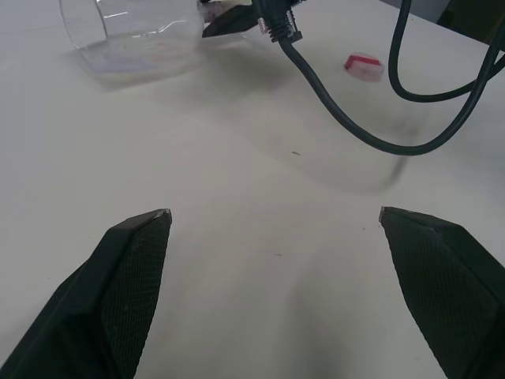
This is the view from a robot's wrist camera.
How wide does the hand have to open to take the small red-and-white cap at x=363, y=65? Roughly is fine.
4 centimeters

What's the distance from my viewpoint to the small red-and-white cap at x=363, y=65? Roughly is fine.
30 centimeters

